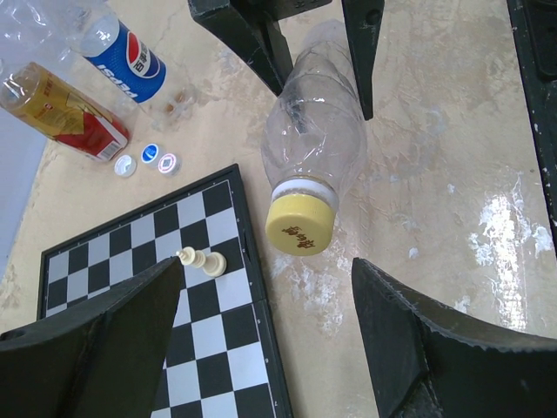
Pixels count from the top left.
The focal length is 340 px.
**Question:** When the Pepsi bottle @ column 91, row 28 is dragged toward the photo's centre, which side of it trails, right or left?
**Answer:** left

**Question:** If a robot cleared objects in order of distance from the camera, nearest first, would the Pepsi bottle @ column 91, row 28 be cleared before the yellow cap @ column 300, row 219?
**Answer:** no

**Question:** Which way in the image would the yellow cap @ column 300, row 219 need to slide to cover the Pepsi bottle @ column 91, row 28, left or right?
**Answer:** left

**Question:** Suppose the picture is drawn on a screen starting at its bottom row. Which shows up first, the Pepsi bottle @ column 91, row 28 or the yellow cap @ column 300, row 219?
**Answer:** the yellow cap

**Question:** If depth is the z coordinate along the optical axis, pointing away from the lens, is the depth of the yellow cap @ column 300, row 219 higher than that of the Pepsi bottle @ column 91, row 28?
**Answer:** no

